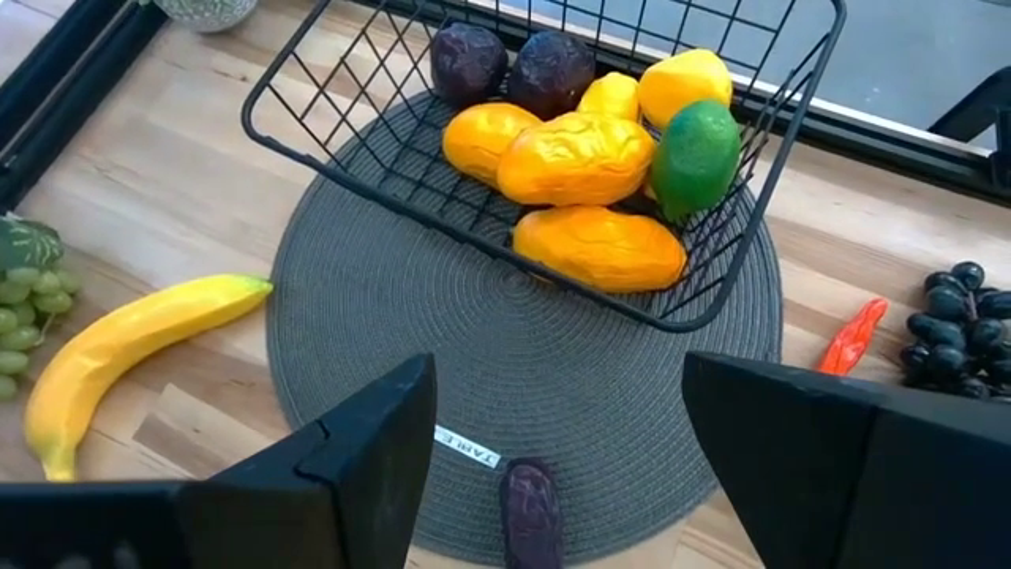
Camera-frame coordinates of the yellow curved banana (x right, y down, z forward), in centimeters?
Answer: (-23.5, 1.7, 36.2)
